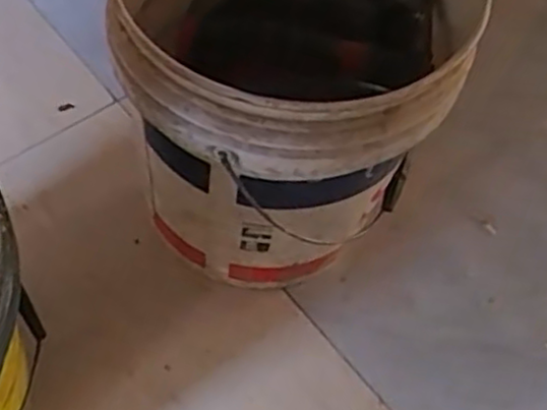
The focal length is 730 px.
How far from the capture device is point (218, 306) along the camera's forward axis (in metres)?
0.747

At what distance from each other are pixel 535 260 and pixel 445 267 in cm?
9.6

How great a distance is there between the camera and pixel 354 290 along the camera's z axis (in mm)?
765

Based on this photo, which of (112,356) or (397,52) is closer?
(397,52)

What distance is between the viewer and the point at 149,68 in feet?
1.684

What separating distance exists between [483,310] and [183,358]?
307 mm

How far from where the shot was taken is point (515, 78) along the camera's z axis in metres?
0.946

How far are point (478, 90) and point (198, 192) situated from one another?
0.461 metres

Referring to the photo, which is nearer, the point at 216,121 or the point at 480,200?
the point at 216,121

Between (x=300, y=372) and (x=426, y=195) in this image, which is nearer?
(x=300, y=372)

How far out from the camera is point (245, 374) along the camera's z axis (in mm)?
714

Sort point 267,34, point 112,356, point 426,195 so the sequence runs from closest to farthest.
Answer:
point 267,34, point 112,356, point 426,195

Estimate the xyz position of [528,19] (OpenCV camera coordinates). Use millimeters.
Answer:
(335, -246, 1006)

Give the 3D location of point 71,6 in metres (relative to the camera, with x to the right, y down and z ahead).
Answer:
(-0.265, -0.261, 0.934)

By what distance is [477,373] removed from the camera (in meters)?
0.741

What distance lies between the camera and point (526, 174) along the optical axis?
86.1 cm

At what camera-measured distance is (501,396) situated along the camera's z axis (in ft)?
2.399

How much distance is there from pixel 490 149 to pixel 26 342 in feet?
1.860

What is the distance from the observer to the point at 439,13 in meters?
0.627

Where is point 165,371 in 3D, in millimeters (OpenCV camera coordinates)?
(-105, 160, 708)

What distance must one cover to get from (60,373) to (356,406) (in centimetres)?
28.4

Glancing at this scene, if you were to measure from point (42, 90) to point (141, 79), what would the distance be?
0.395 m

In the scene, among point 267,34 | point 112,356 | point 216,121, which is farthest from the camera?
point 112,356
